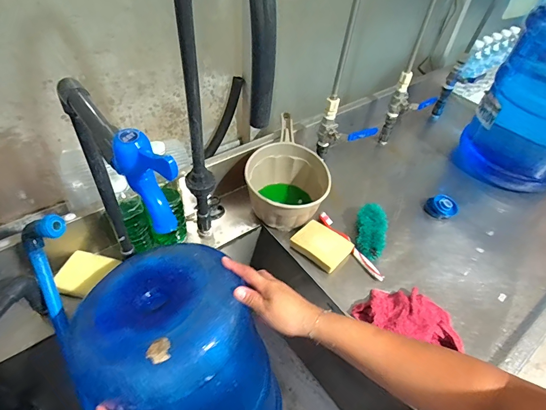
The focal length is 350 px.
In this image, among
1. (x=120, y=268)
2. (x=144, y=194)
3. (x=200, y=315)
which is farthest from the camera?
(x=120, y=268)

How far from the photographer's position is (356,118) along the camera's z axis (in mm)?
978

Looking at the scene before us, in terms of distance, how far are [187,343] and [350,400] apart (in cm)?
56.8

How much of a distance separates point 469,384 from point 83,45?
2.331 feet

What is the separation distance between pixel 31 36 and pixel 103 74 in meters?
0.112

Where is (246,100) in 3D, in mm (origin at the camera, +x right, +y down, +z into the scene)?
(-60, -240, 806)

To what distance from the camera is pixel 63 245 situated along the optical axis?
0.635 metres

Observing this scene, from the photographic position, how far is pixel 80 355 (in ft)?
1.457

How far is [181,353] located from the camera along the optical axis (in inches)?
16.39

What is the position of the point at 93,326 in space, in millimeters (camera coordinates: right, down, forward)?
(-235, 158, 457)

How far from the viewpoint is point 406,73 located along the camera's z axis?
816 mm

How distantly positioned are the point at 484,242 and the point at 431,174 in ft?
0.745

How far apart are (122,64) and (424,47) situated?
920 millimetres

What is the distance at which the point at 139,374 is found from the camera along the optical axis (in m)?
0.406

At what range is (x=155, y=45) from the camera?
64.3 centimetres

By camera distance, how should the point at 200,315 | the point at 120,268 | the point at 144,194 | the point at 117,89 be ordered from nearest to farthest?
1. the point at 144,194
2. the point at 200,315
3. the point at 120,268
4. the point at 117,89

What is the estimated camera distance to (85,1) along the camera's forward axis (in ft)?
1.761

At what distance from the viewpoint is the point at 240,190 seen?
804 millimetres

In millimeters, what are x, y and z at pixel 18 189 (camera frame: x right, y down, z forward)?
(-473, -28, 650)

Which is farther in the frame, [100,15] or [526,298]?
[526,298]

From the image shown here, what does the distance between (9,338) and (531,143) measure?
51.75 inches

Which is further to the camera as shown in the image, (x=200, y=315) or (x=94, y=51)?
(x=94, y=51)

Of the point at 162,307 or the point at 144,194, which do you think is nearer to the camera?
the point at 144,194
